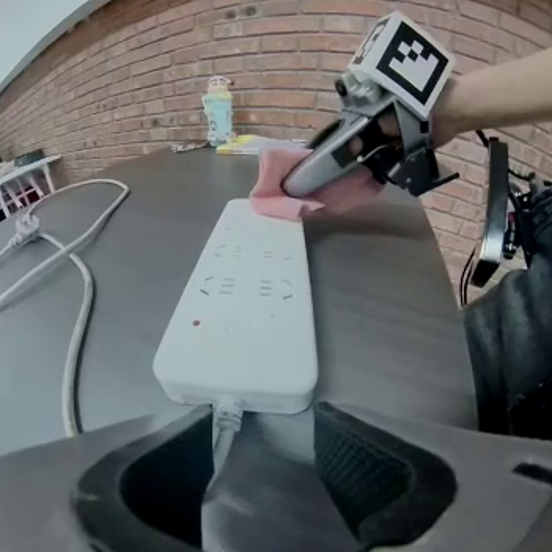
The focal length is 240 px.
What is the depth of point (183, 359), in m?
0.115
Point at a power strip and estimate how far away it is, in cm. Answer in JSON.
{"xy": [239, 335], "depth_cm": 12.7}
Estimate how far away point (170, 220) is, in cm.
30.2
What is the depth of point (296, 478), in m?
0.097
